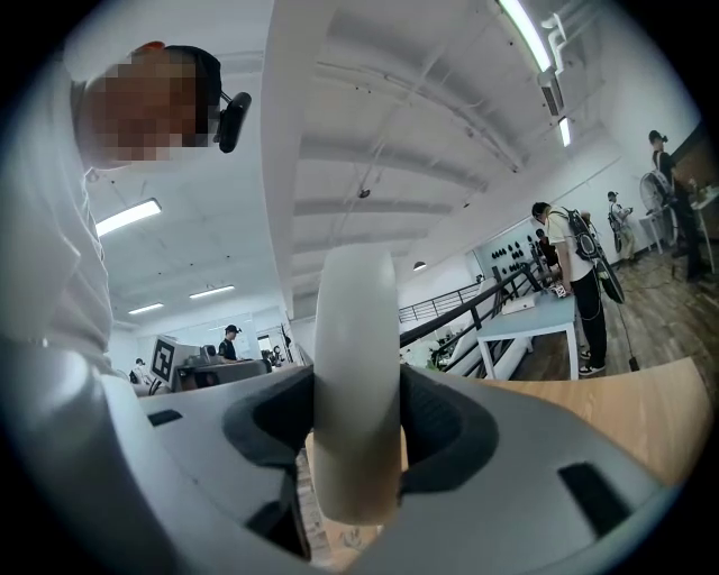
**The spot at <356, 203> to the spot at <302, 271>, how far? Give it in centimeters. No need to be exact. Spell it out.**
three hundred nineteen centimetres

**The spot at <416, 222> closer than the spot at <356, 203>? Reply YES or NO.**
NO

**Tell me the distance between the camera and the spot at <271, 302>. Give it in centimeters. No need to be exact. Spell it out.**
five hundred thirty-nine centimetres

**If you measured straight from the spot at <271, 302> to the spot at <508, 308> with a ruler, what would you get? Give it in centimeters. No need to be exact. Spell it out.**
six hundred four centimetres

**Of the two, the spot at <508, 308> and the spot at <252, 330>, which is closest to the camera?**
the spot at <508, 308>

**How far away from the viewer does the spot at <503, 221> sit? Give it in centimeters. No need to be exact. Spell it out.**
four hundred twenty-eight centimetres

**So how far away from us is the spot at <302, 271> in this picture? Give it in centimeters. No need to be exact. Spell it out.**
five hundred ninety-one centimetres

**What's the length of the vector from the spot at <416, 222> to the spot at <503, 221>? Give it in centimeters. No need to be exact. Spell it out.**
two hundred ninety-seven centimetres

